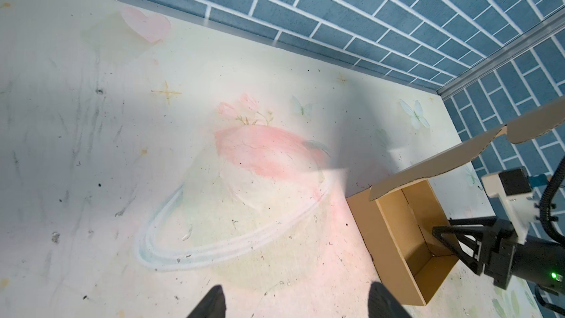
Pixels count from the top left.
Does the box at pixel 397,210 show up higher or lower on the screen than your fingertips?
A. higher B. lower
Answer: A
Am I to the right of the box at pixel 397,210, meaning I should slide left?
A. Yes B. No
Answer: B
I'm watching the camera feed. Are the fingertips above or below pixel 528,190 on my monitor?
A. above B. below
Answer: B
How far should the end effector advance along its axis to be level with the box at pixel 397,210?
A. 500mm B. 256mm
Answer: B
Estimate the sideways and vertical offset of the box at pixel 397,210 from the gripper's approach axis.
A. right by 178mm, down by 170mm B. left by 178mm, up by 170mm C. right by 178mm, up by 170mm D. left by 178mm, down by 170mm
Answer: A
